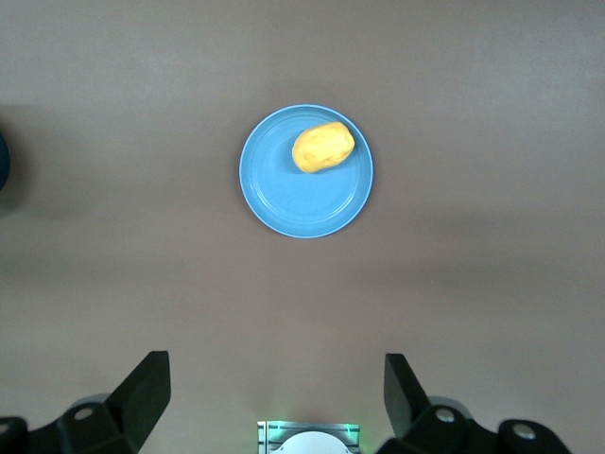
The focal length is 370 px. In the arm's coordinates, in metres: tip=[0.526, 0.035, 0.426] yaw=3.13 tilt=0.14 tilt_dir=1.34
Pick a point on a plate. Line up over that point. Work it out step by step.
Plate: pixel (293, 199)
Spot straight below the gripper: (303, 200)
Error right in the picture ≈ -0.015 m
Error up in the picture ≈ 0.003 m
Picture right, in the arm's axes = (cos(yaw), sin(yaw)) = (cos(3.13), sin(3.13)) = (-1.000, 0.012)
Picture up, in the arm's axes = (-sin(yaw), cos(yaw)) = (-0.012, -1.000)
Move = error right · picture right + error up · picture up = -0.015 · (-1.000, 0.012) + 0.003 · (-0.012, -1.000) = (0.015, -0.003) m
Goal = tip + move = (0.526, 0.035) + (0.015, -0.003) = (0.541, 0.032) m
Distance to move = √(0.015² + (-0.003)²) = 0.015 m
Lined up to begin with (within 0.02 m)? 0.015 < 0.02, so yes
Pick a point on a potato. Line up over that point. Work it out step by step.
Potato: pixel (323, 148)
Spot straight below the gripper: (303, 200)
Error right in the picture ≈ 0.030 m
Error up in the picture ≈ 0.081 m
Picture right, in the arm's axes = (cos(yaw), sin(yaw)) = (cos(3.13), sin(3.13)) = (-1.000, 0.012)
Picture up, in the arm's axes = (-sin(yaw), cos(yaw)) = (-0.012, -1.000)
Move = error right · picture right + error up · picture up = 0.030 · (-1.000, 0.012) + 0.081 · (-0.012, -1.000) = (-0.031, -0.081) m
Goal = tip + move = (0.526, 0.035) + (-0.031, -0.081) = (0.495, -0.046) m
Distance to move = √((-0.031)² + (-0.081)²) = 0.087 m
Lined up to begin with (within 0.02 m)? 0.087 ≥ 0.02, so no
